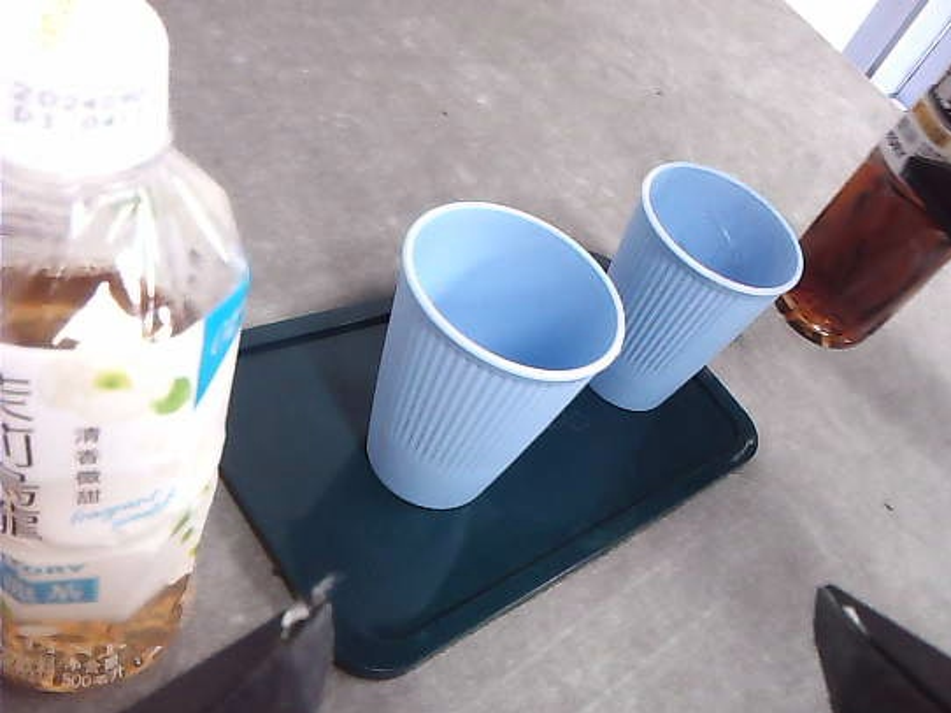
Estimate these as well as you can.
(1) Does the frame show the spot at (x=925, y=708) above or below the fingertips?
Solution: In the frame, the spot at (x=925, y=708) is below the fingertips.
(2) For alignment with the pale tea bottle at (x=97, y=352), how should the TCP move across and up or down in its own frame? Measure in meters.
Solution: In the end effector's frame, pointing the fingers straight at the pale tea bottle at (x=97, y=352) calls for a shift of 0.084 m to the left and 0.033 m up.
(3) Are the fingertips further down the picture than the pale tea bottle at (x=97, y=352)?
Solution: Yes.
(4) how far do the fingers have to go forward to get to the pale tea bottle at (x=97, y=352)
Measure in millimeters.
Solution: The pale tea bottle at (x=97, y=352) is 31 mm ahead.
